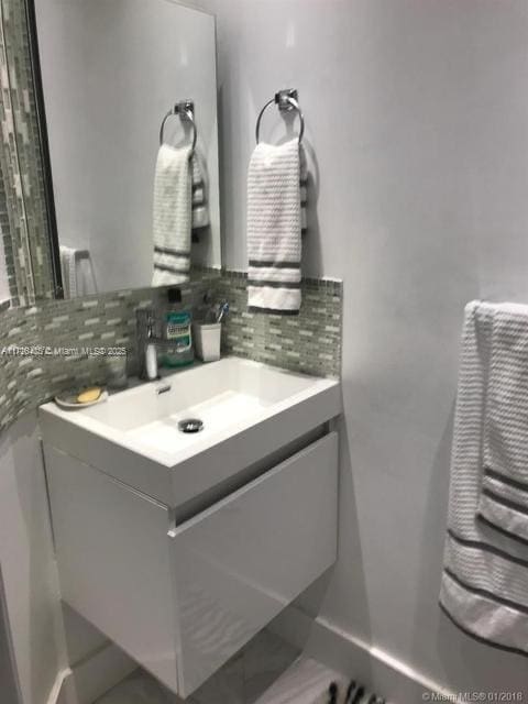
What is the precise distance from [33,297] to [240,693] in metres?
1.33

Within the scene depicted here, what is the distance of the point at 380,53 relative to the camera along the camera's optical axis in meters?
1.29

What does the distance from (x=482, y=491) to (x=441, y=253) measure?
544 mm

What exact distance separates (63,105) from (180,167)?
0.36 m

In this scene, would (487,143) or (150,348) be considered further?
(150,348)

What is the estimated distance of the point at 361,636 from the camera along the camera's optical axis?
1712 millimetres

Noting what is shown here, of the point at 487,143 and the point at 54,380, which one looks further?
the point at 54,380

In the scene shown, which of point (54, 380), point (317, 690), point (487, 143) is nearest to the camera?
point (487, 143)

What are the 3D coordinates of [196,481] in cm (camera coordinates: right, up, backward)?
(-14, -27, -118)

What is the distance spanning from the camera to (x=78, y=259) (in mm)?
1396

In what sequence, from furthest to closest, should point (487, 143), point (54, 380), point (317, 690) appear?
1. point (317, 690)
2. point (54, 380)
3. point (487, 143)

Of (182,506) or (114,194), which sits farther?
(114,194)

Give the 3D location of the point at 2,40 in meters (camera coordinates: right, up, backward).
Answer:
(-0.56, 0.67, -1.20)

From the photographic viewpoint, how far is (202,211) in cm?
166

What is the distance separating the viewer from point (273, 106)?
4.90 feet

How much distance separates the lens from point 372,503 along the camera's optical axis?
158 centimetres

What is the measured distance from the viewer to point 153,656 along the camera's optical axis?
1.31 metres

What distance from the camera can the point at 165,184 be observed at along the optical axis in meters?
1.57

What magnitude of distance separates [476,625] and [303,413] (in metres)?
0.63

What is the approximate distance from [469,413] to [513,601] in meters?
0.43

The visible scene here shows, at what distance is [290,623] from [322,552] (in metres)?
0.42

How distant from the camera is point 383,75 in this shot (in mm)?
1292

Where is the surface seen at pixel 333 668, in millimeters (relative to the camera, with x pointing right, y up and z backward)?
(224, -1015, -1800)
